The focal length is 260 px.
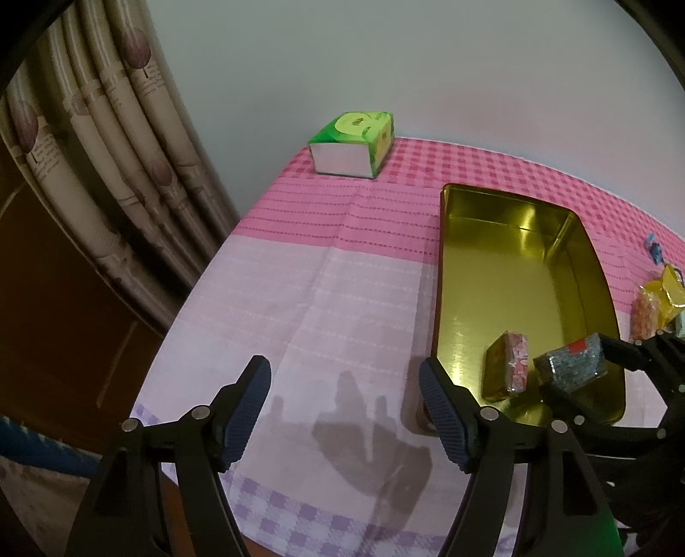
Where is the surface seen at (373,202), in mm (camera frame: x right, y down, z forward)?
(39, -109, 320)

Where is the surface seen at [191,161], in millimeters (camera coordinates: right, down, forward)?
(-416, -351, 576)

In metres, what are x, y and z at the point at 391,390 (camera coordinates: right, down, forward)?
(0.038, 0.079, 0.192)

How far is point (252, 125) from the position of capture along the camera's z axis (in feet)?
1.647

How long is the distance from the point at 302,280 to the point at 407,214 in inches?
5.83

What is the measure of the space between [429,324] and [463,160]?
30.6 cm

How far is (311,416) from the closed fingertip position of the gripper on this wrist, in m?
0.090

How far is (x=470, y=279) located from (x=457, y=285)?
0.058 ft

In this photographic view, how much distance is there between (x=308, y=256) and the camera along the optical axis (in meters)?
0.283

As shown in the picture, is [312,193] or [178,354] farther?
[312,193]

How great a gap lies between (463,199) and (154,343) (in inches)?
38.33

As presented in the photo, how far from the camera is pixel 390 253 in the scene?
269 mm

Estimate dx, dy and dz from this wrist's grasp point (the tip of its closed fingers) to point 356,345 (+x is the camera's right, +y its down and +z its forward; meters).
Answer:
(0.012, 0.013, 0.088)

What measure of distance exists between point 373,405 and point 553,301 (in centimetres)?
20.8

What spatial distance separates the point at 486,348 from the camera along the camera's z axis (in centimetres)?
19.6

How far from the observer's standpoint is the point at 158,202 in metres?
0.541

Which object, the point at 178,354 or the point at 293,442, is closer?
the point at 293,442

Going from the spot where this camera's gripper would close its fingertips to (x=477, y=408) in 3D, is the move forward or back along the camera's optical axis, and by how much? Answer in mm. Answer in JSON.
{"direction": "back", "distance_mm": 57}

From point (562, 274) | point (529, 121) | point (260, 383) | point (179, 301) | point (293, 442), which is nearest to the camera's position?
point (260, 383)

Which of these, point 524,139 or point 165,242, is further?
point 165,242

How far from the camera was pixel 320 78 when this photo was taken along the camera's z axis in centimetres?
37.3

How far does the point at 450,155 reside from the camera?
37.4cm

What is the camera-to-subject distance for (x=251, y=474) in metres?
0.163

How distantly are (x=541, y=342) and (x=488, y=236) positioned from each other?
0.132 m

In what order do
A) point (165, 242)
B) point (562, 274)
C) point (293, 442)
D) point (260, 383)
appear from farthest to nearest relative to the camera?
point (165, 242) → point (562, 274) → point (293, 442) → point (260, 383)

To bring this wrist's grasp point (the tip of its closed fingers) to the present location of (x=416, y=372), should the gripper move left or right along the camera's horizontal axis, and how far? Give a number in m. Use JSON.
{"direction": "right", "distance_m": 0.059}

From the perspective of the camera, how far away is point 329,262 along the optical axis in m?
0.274
